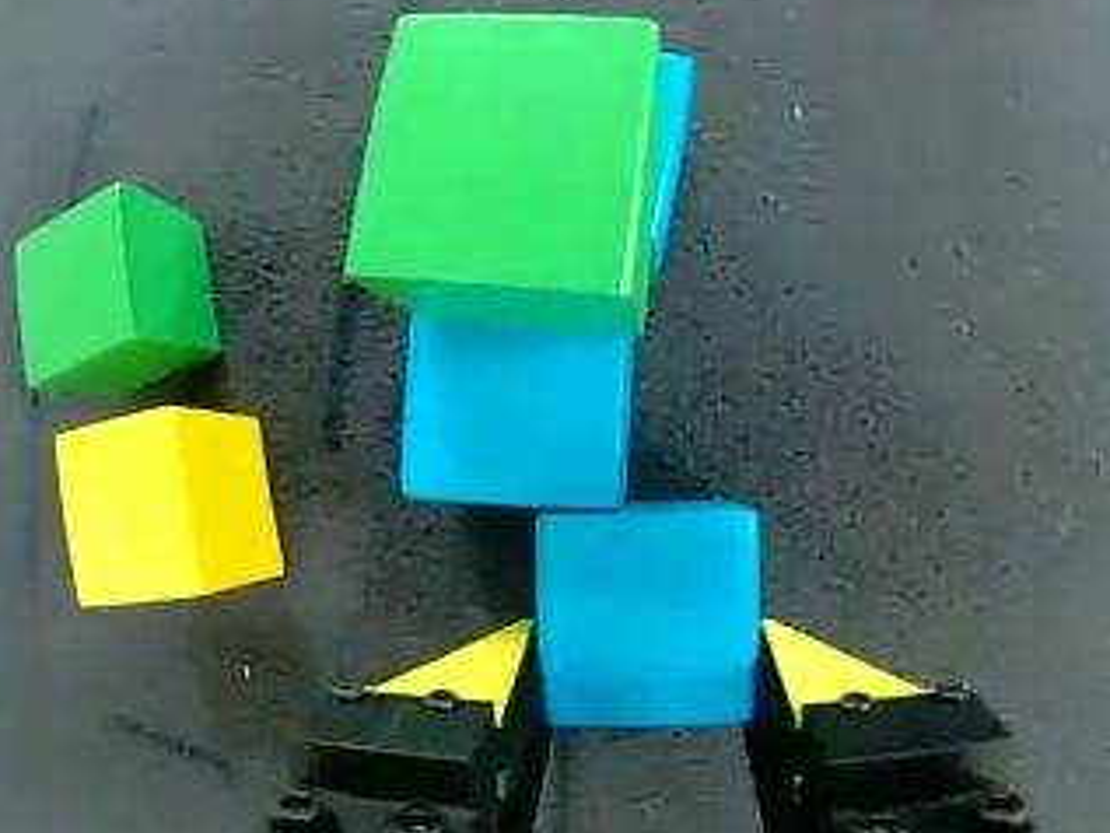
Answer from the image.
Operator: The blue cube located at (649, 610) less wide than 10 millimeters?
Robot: nope
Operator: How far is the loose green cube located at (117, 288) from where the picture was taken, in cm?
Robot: 10.0 centimeters
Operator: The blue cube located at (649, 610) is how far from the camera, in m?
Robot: 0.098 meters
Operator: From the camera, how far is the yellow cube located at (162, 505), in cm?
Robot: 9.6 centimeters
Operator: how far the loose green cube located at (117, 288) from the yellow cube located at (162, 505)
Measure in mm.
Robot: 37 millimeters
